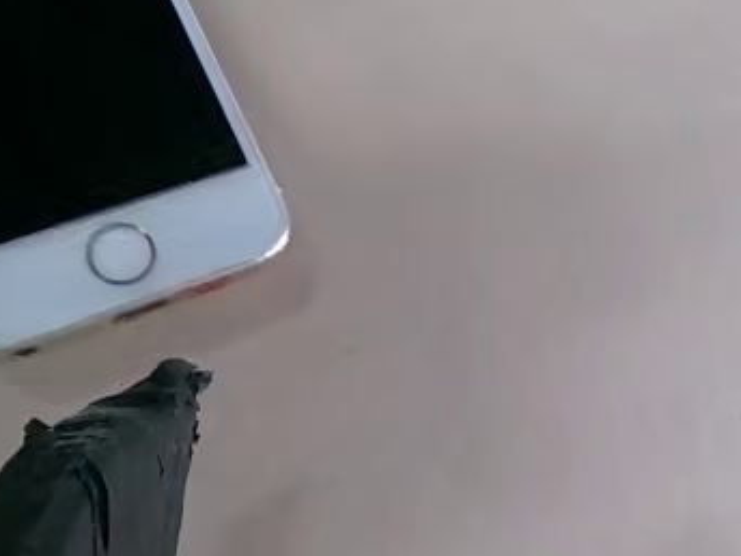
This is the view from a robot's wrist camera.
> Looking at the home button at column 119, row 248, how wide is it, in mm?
11
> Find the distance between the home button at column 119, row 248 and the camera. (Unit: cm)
13.7
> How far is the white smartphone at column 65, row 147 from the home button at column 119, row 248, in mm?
19
